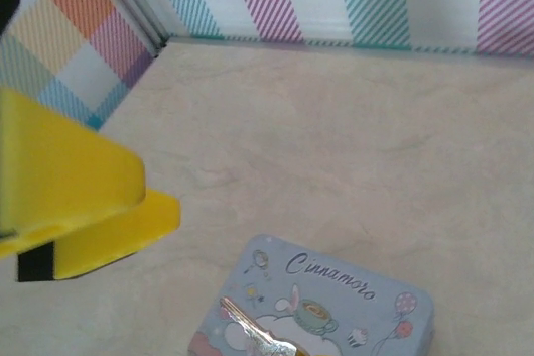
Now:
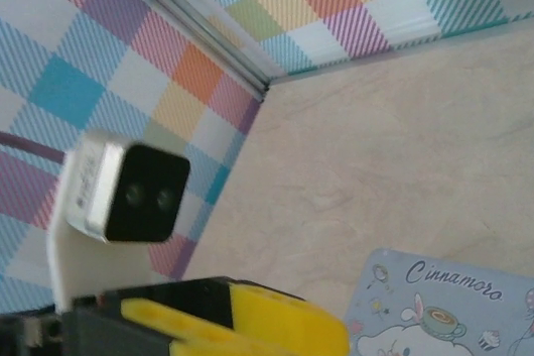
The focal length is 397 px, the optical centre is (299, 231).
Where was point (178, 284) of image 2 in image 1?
moved
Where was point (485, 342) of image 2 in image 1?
[353, 339]
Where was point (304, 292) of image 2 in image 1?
[170, 270]
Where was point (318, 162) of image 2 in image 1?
[209, 136]
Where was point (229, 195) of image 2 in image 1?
hidden
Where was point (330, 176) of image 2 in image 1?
[220, 153]
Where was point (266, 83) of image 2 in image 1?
[164, 38]
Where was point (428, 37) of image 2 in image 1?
[340, 42]
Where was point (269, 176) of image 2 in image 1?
[150, 139]
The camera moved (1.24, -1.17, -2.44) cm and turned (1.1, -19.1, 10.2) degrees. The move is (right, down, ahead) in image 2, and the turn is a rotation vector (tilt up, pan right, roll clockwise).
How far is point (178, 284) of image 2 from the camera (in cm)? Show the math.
Match in image 1: it moved, so can't triangulate
Depth ≈ 18.6 cm
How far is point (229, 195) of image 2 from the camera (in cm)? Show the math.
Match in image 1: hidden, so can't triangulate
Depth ≈ 75.5 cm
